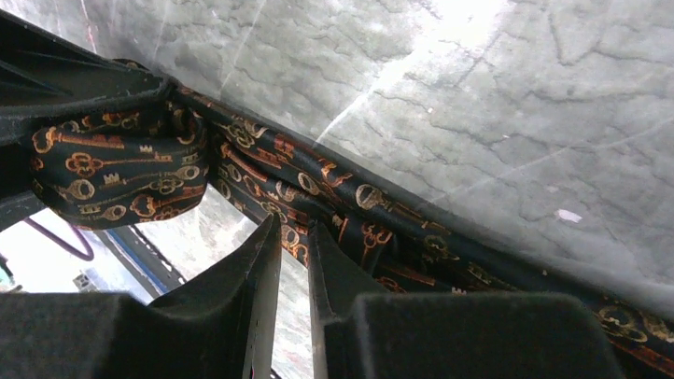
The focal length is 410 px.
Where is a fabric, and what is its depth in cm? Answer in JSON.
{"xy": [125, 166], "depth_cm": 14.8}
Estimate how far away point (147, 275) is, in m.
0.395
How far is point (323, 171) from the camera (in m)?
0.130
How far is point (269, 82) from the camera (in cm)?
13.1
